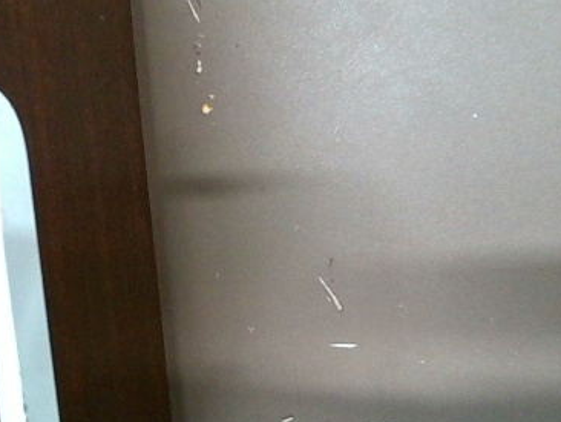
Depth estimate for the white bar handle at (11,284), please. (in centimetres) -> Roughly 13.0 centimetres.
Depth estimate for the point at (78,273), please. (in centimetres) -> Roughly 22.0 centimetres.
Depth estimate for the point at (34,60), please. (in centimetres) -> Roughly 19.8 centimetres.
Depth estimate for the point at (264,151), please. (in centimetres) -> Roughly 26.6 centimetres.
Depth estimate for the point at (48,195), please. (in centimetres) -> Roughly 20.3 centimetres.
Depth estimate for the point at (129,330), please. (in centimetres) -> Roughly 25.4 centimetres.
